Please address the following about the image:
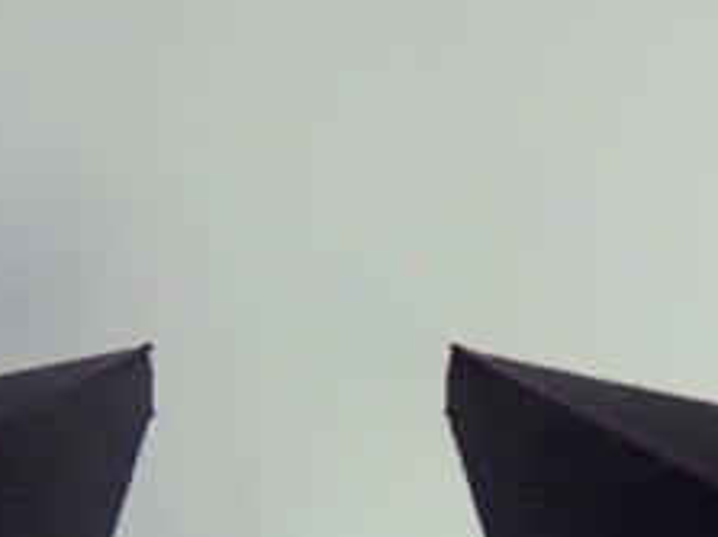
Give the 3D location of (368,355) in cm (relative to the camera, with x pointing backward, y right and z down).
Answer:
(-25.4, 0.3, 3.0)

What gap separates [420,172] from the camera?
28.5cm

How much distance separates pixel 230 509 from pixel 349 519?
39mm

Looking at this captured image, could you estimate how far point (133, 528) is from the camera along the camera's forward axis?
8.39 inches

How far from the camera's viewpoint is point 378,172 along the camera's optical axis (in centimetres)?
28.0

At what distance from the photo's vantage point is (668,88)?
13.53 inches

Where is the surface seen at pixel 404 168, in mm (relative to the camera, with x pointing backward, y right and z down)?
(-283, 18, -39)

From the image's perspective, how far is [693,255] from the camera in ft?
1.01

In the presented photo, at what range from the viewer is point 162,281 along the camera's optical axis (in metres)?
0.24

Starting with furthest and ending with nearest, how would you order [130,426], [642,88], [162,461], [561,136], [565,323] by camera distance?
1. [642,88]
2. [561,136]
3. [565,323]
4. [162,461]
5. [130,426]

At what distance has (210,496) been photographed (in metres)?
0.22

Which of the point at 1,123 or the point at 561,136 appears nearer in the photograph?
the point at 1,123

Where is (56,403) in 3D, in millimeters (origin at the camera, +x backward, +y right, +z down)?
(-90, -39, 19)

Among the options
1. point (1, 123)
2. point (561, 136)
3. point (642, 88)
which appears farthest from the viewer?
point (642, 88)

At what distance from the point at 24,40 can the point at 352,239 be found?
0.15 meters

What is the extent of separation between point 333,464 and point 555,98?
7.47 inches

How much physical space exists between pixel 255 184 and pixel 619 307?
0.15 metres

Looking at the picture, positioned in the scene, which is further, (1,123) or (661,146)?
(661,146)

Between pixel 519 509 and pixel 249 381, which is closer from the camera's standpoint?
pixel 519 509

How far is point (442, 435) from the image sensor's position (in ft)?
0.82

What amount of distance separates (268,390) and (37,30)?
168 millimetres

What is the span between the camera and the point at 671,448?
67mm

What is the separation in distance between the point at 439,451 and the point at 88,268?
0.14m
